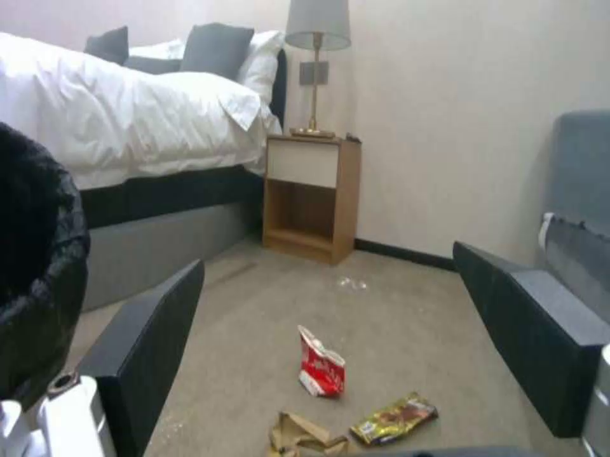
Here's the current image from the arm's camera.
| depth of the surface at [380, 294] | 121.1 cm |
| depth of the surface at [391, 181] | 161.6 cm |
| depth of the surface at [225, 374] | 72.5 cm |
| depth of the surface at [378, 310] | 108.8 cm |
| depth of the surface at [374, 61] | 159.7 cm |
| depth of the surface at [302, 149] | 144.8 cm |
